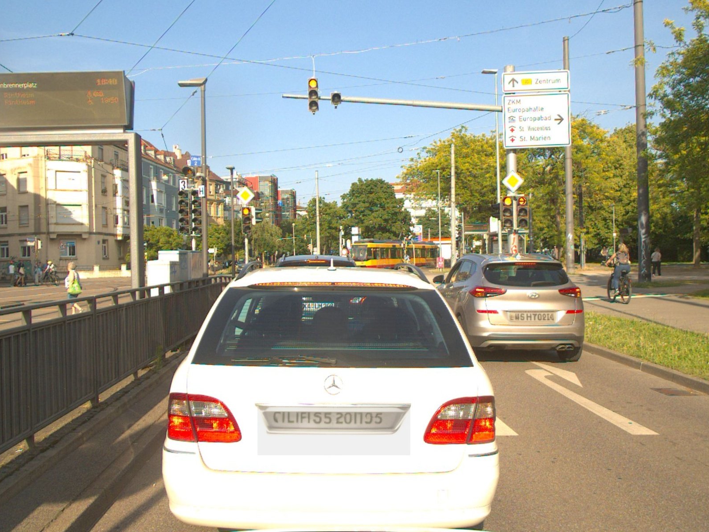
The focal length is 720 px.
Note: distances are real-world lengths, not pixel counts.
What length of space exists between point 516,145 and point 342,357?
16846mm

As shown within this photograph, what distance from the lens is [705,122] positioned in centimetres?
2329

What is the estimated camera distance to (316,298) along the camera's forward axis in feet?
11.6

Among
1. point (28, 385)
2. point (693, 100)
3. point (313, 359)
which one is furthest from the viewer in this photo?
point (693, 100)

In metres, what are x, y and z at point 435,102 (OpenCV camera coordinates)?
(2.17, -4.17, 19.16)

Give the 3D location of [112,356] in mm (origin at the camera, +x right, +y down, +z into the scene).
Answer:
(-2324, 829, 6823)

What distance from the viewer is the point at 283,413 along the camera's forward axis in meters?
3.32

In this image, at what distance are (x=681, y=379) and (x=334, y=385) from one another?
7631mm

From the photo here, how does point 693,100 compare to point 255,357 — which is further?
point 693,100

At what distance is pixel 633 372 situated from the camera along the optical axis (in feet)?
33.4

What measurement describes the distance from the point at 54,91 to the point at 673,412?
7613 millimetres

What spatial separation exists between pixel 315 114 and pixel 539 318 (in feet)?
33.2

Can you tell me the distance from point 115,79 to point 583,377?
699cm

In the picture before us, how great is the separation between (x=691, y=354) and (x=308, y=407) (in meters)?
8.83

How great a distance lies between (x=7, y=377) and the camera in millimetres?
4536

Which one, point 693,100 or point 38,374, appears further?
point 693,100

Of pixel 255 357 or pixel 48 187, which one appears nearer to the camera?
pixel 255 357

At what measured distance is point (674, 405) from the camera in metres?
7.98

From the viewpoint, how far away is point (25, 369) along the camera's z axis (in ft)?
15.7

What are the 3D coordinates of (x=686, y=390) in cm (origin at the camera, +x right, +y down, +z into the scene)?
(410, 146, 898)

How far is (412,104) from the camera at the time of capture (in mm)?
19269

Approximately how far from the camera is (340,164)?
191ft

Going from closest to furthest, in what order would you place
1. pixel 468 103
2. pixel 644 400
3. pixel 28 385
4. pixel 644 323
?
1. pixel 28 385
2. pixel 644 400
3. pixel 644 323
4. pixel 468 103
